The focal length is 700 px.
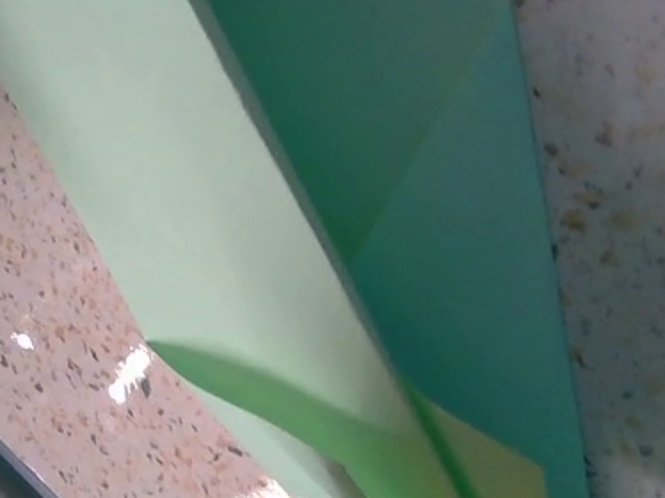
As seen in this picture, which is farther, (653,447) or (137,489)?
(137,489)

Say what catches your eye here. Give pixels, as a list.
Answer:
- paper [265,198]

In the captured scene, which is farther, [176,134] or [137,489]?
[137,489]

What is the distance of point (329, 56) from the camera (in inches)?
3.54

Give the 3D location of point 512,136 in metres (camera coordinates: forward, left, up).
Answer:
(0.093, -0.023, 0.015)

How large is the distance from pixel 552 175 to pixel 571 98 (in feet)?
0.035

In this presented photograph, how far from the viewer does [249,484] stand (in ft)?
0.501

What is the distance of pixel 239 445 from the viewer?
151 millimetres

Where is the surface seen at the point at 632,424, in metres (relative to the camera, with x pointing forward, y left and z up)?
(0.101, -0.043, -0.025)

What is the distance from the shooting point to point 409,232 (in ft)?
0.284

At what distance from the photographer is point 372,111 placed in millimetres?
88

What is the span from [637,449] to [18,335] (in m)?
0.160

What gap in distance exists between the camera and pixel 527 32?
0.096m

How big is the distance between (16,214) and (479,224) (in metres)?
0.132

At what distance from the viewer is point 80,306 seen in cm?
17.0

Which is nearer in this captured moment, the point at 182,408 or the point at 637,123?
the point at 637,123

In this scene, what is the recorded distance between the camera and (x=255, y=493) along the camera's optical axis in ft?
0.499

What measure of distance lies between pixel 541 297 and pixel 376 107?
35mm
